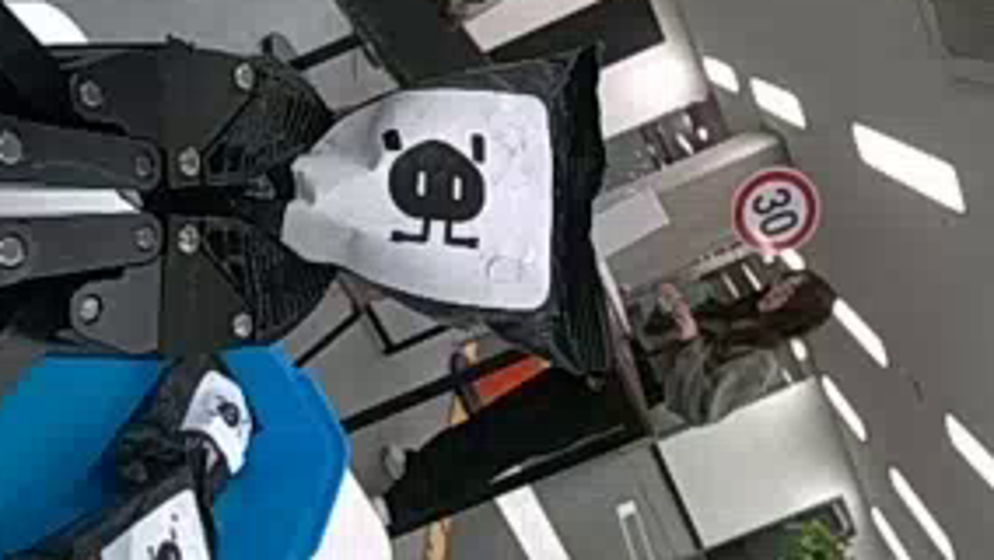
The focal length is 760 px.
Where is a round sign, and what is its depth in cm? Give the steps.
Pixel: (778, 201)
Edge pixels: (733, 210), (820, 210)
Apparent size = 820 − 733 = 87 px
Actual size ≈ 43.7 cm
Distance = focal length × actual size ÷ apparent size = 760 × 43.7 ÷ 87 = 381.7 cm
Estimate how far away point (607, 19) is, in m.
6.873
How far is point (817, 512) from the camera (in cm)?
728.6
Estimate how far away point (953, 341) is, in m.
4.447
